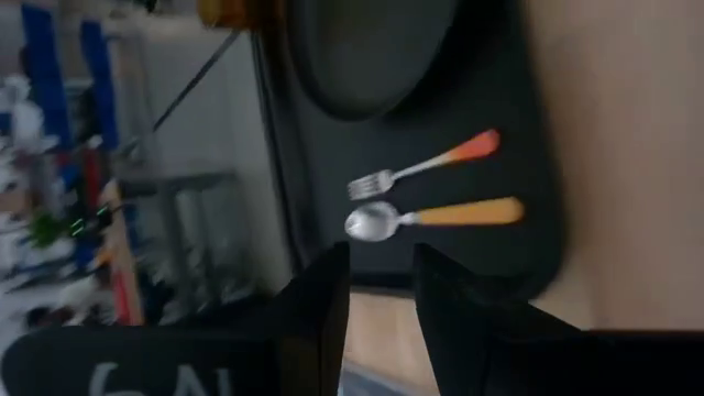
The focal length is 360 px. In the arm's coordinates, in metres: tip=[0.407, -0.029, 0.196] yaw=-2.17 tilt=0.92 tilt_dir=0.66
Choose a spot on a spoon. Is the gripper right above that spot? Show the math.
Spoon: at (428, 215)
Spot straight below the gripper: (604, 210)
Offset right in the picture ≈ -0.142 m
Offset up in the picture ≈ -0.017 m
Picture right, in the arm's axes = (cos(yaw), sin(yaw)) = (cos(-2.17), sin(-2.17)) = (-0.564, -0.826)
Picture up, in the arm's axes = (-sin(yaw), cos(yaw)) = (0.826, -0.564)
Move = offset right × picture right + offset up × picture up = -0.142 × (-0.564, -0.826) + (-0.017) × (0.826, -0.564) = (0.066, 0.127) m
New position = tip + move = (0.407, -0.029) + (0.066, 0.127) = (0.473, 0.098) m
Distance to move = √(0.066² + 0.127²) = 0.143 m
Lined up (within 0.02 m)? 0.143 ≥ 0.02, so no
